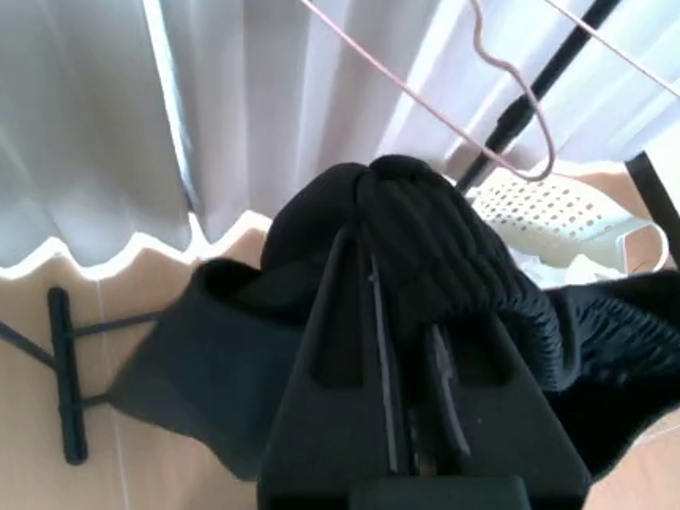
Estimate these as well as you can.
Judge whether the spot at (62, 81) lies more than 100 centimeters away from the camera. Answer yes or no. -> no
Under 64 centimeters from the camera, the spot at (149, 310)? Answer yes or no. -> no
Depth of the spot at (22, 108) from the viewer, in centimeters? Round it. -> Depth: 75 centimeters.
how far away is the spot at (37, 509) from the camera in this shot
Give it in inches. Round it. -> About 42 inches from the camera.
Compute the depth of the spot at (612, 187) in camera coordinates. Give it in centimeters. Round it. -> That's 169 centimeters.
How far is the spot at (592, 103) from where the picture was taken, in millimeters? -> About 1267 millimeters from the camera.
